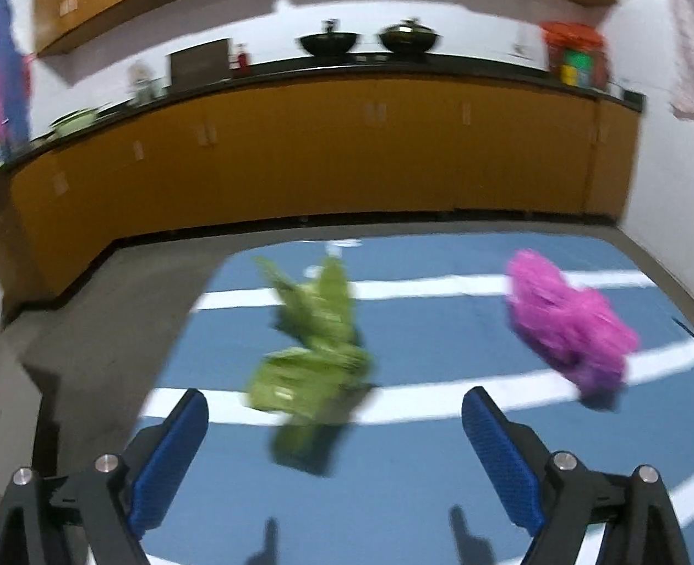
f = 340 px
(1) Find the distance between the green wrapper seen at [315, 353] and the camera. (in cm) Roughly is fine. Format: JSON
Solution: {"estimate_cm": 19}
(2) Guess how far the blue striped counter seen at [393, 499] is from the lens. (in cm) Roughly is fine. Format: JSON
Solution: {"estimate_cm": 15}
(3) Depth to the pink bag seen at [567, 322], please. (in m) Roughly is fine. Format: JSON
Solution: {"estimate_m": 0.20}
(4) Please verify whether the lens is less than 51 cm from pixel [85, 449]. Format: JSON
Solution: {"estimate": false}
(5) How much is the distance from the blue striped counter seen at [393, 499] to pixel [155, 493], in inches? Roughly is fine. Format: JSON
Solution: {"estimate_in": 5}
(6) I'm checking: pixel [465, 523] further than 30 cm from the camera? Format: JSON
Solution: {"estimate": false}
